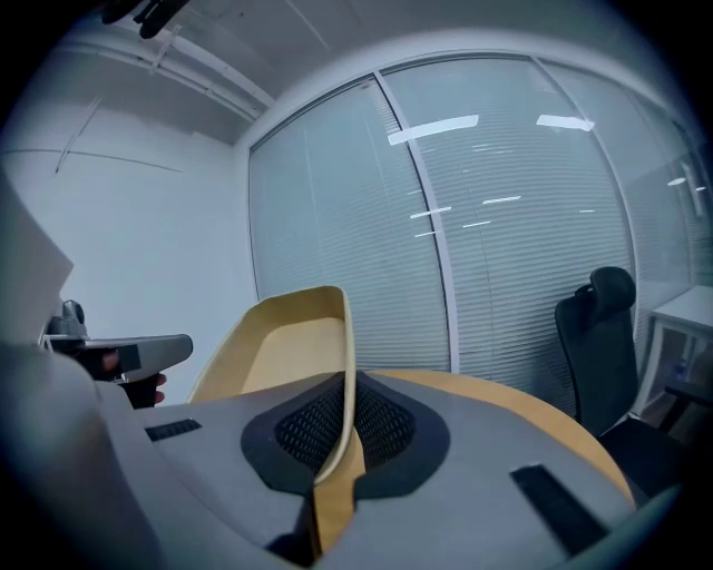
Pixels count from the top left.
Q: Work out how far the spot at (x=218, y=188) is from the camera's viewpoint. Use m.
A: 0.887
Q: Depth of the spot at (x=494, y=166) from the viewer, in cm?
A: 42.8
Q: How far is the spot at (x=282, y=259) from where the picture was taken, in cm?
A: 82.1
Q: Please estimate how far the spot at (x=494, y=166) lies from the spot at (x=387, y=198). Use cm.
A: 42.5
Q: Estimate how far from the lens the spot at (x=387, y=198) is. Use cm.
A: 59.5
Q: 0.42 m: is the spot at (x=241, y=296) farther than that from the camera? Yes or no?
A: yes
